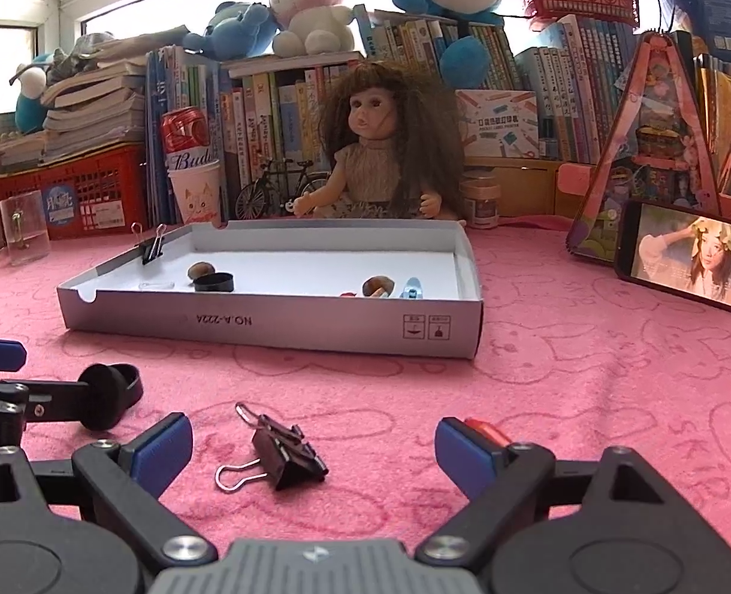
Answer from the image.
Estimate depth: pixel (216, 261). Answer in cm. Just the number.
45.0
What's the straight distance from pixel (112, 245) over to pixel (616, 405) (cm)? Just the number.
64.6
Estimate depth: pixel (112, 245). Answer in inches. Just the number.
22.9
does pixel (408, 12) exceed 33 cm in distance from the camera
Yes.
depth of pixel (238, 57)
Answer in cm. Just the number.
65.0
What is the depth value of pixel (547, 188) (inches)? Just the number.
23.3
